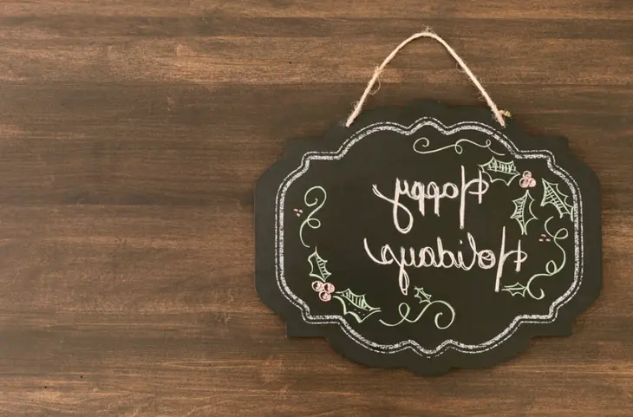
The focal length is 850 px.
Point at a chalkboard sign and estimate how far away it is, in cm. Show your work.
Location: (429, 239)
Opposite edges: (257, 239), (598, 239)
Span in pixels = 598 - 257 = 341 px
Actual span ≈ 29.5 cm
Distance from the camera = focal length * actual span / span in pixels = 850 * 29.5 / 341 = 73.5 cm
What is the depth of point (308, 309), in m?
0.733
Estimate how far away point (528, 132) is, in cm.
75.0
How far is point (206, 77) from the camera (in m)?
0.754
